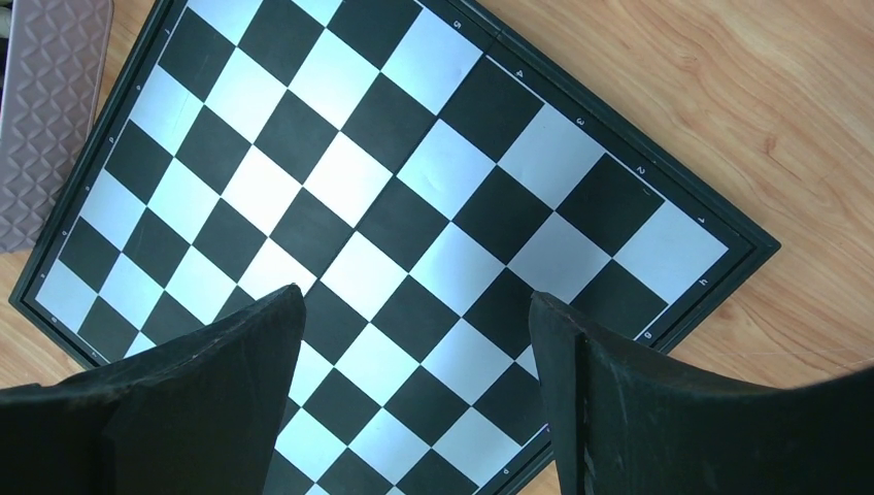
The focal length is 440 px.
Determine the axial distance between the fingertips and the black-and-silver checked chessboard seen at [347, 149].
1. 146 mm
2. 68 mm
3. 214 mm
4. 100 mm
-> 4
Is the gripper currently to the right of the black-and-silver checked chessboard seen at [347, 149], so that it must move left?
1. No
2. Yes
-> 2
